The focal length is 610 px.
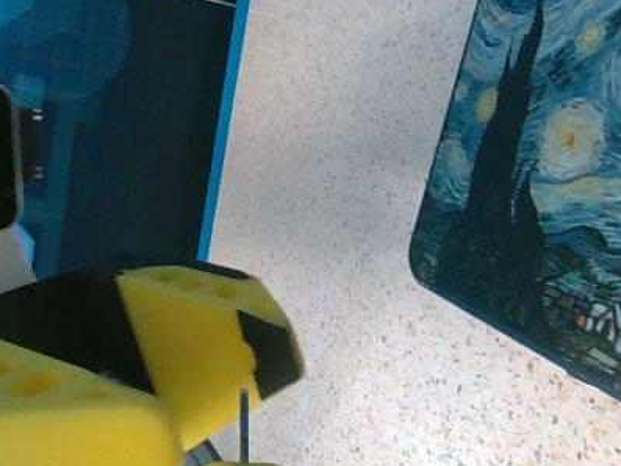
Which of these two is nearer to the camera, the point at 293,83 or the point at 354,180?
the point at 354,180

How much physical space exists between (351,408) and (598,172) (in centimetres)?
26.9

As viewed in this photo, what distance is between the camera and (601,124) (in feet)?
0.585

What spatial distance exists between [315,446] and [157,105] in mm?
488

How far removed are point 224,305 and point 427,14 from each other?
299 millimetres

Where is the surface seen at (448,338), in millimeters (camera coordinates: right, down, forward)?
(72, 56, 333)

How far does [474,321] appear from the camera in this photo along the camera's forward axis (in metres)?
0.318

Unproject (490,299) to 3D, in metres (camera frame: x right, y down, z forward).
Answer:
(0.058, 0.022, 0.205)

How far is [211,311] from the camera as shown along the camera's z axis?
156mm

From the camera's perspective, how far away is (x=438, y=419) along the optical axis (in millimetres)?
330

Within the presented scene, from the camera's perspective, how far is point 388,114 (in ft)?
1.372

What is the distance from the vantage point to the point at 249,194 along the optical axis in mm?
629

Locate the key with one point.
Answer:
[246, 424]

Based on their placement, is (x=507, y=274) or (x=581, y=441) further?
(x=581, y=441)

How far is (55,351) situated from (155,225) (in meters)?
0.614

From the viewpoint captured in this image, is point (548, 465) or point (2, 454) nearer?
point (2, 454)

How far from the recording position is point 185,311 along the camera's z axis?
0.162 m

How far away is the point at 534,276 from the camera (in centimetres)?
19.1
